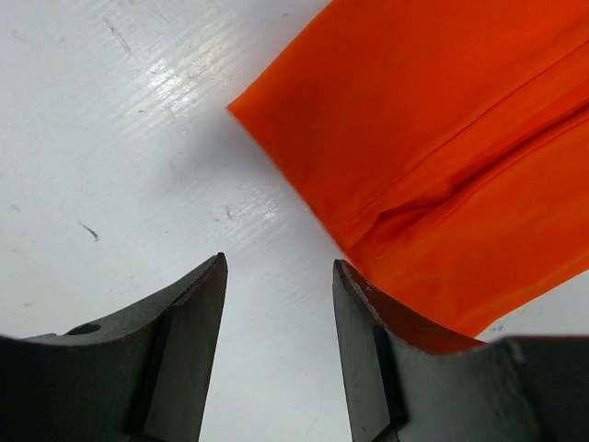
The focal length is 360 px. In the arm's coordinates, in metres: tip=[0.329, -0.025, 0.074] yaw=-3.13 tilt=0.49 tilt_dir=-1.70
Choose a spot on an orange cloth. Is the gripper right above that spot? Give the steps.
Orange cloth: at (424, 122)
Where the gripper would land: (275, 210)
Gap right in the picture ≈ 0.076 m
Gap up in the picture ≈ 0.052 m
Picture right, in the arm's axes = (cos(yaw), sin(yaw)) = (cos(-3.13), sin(-3.13)) = (-1.000, -0.012)
Picture up, in the arm's axes = (-sin(yaw), cos(yaw)) = (0.012, -1.000)
Move = gap right × picture right + gap up × picture up = 0.076 × (-1.000, -0.012) + 0.052 × (0.012, -1.000) = (-0.075, -0.053) m
New position = tip + move = (0.329, -0.025) + (-0.075, -0.053) = (0.254, -0.078) m
Distance to move = √((-0.075)² + (-0.053)²) = 0.092 m
Lined up (within 0.02 m)? 0.092 ≥ 0.02, so no
